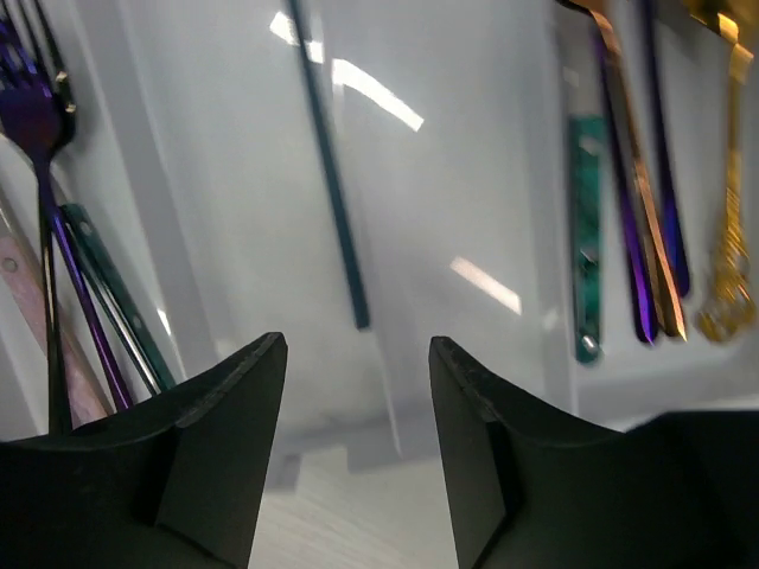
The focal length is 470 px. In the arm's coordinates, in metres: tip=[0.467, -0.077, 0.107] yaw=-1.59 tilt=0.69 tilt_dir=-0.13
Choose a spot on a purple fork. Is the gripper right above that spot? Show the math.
Purple fork: at (30, 117)
Spot straight below the gripper: (349, 295)
Gap right in the image ≈ -0.138 m
Gap up in the image ≈ 0.079 m
Image right, in the arm's axes = (cos(yaw), sin(yaw)) = (cos(-1.59), sin(-1.59)) = (-0.019, -1.000)
Image up, in the arm's axes = (-sin(yaw), cos(yaw)) = (1.000, -0.019)
Move = gap right · image right + gap up · image up = -0.138 · (-0.019, -1.000) + 0.079 · (1.000, -0.019) = (0.082, 0.136) m
Target = tip + move = (0.467, -0.077) + (0.082, 0.136) = (0.549, 0.059) m
Length of the move = √(0.082² + 0.136²) = 0.159 m
Lined up (within 0.02 m)? 0.159 ≥ 0.02, so no
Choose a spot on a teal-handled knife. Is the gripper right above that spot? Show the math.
Teal-handled knife: at (101, 273)
Spot straight below the gripper: (349, 295)
Gap right in the image ≈ -0.118 m
Gap up in the image ≈ 0.011 m
Image right, in the arm's axes = (cos(yaw), sin(yaw)) = (cos(-1.59), sin(-1.59)) = (-0.019, -1.000)
Image up, in the arm's axes = (-sin(yaw), cos(yaw)) = (1.000, -0.019)
Move = gap right · image right + gap up · image up = -0.118 · (-0.019, -1.000) + 0.011 · (1.000, -0.019) = (0.013, 0.118) m
Target = tip + move = (0.467, -0.077) + (0.013, 0.118) = (0.480, 0.041) m
Length of the move = √(0.013² + 0.118²) = 0.119 m
Lined up (within 0.02 m)? 0.119 ≥ 0.02, so no
